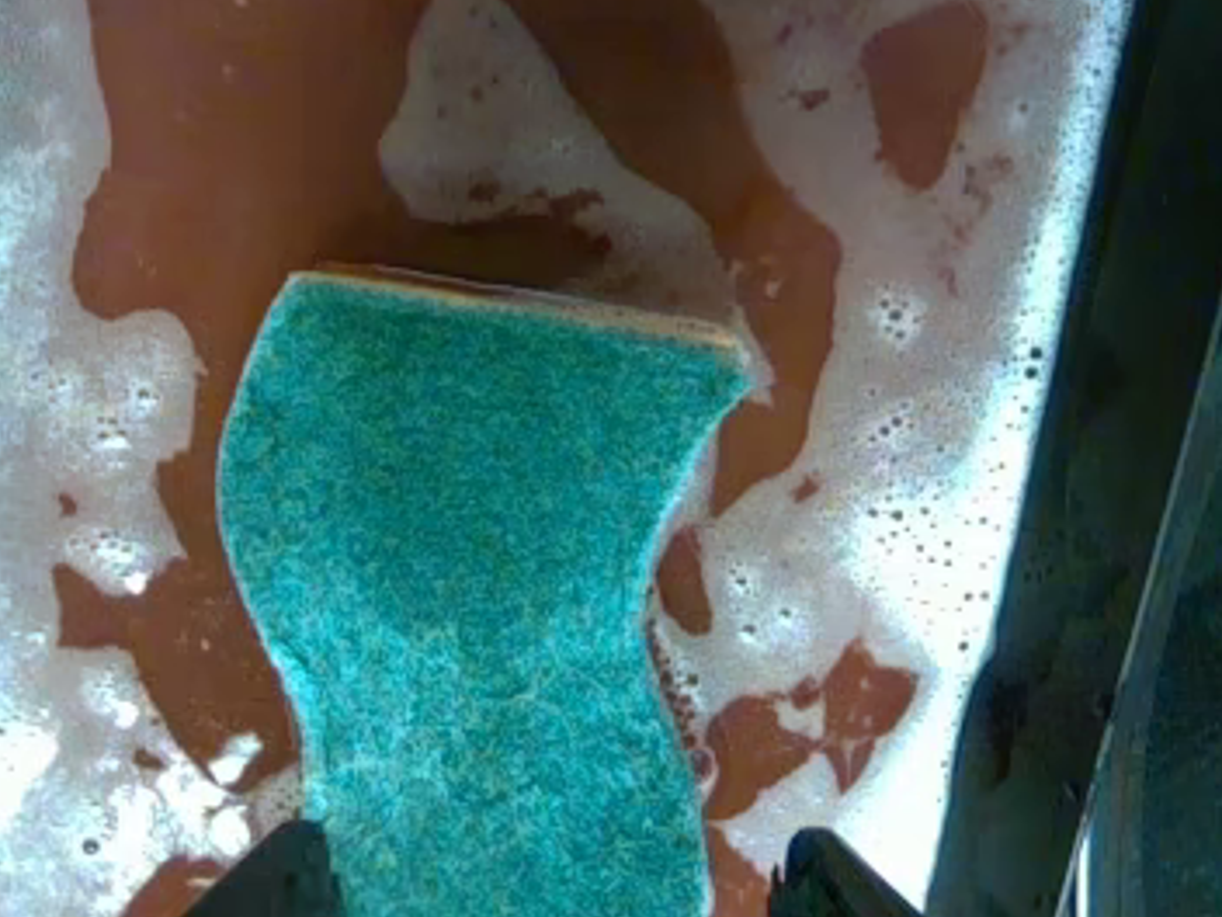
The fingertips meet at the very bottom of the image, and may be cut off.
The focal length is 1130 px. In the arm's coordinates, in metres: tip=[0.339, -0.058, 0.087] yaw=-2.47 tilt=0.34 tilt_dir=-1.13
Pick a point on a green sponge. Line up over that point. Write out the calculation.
Green sponge: at (466, 428)
Going straight down, the gripper lands at: (516, 666)
Gap right in the image ~ -0.007 m
Gap up in the image ~ 0.033 m
Image right, in the arm's axes = (cos(yaw), sin(yaw)) = (cos(-2.47), sin(-2.47)) = (-0.783, -0.622)
Image up, in the arm's axes = (-sin(yaw), cos(yaw)) = (0.622, -0.783)
Move = gap right * image right + gap up * image up = -0.007 * (-0.783, -0.622) + 0.033 * (0.622, -0.783) = (0.026, -0.021) m
Goal = tip + move = (0.339, -0.058) + (0.026, -0.021) = (0.365, -0.079) m
Length of the move = sqrt(0.026**2 + (-0.021)**2) = 0.033 m
Lined up to begin with (within 0.02 m)? 0.033 >= 0.02, so no
